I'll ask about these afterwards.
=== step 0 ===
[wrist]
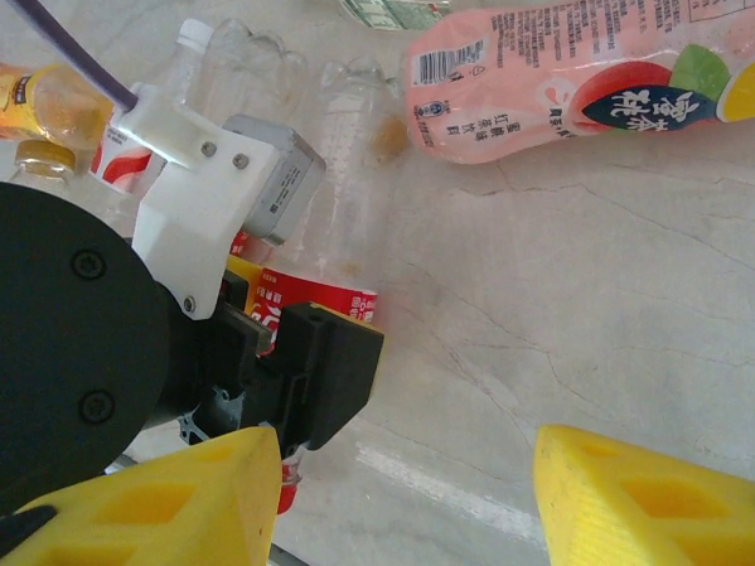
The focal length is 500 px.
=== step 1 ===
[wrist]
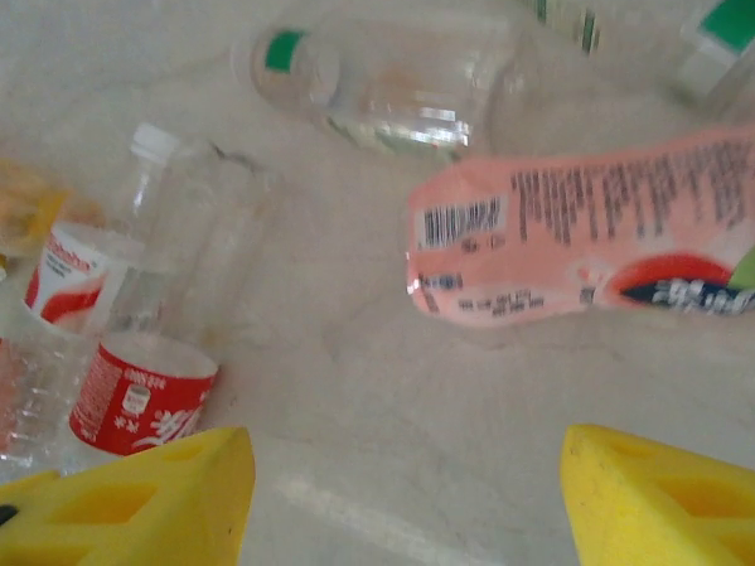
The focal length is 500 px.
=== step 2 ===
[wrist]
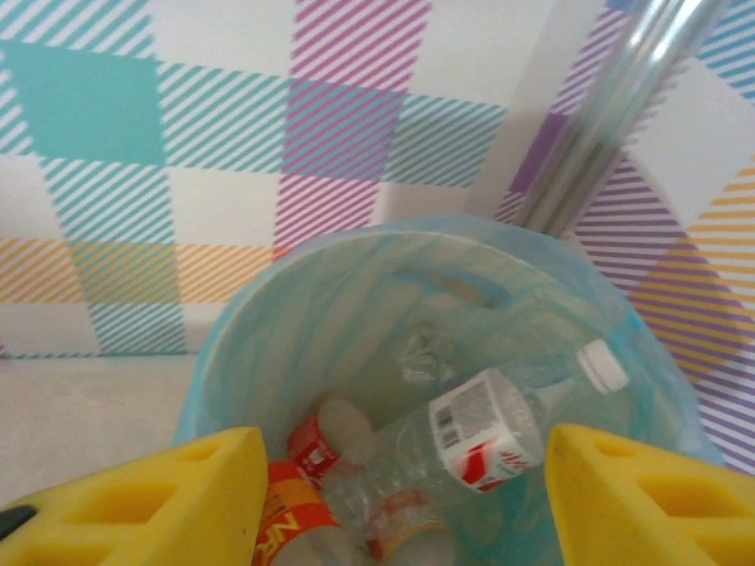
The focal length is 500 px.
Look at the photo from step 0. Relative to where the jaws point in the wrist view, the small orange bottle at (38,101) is 21 mm up.
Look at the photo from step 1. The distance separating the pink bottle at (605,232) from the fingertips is 114 mm.
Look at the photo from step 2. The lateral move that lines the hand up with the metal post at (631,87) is 177 mm right.
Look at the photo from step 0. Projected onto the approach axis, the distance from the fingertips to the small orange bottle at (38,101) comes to 310 mm.
